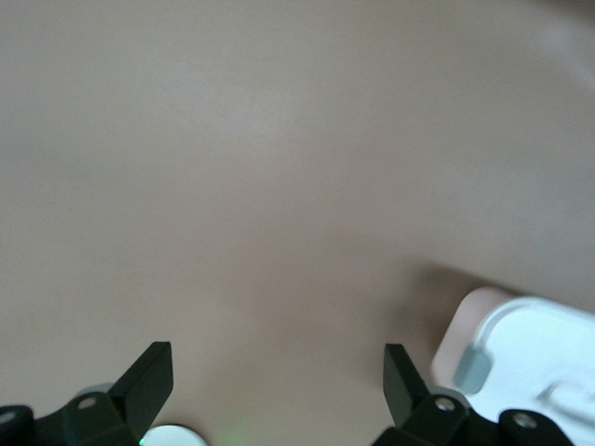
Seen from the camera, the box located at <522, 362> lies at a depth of forty-seven centimetres.
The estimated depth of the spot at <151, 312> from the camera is sixty-seven centimetres.
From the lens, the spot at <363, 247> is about sixty-two centimetres away.
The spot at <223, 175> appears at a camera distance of sixty-two centimetres.
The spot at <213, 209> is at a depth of sixty-three centimetres.
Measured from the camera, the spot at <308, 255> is sixty-three centimetres away.
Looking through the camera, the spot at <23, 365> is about seventy centimetres away.
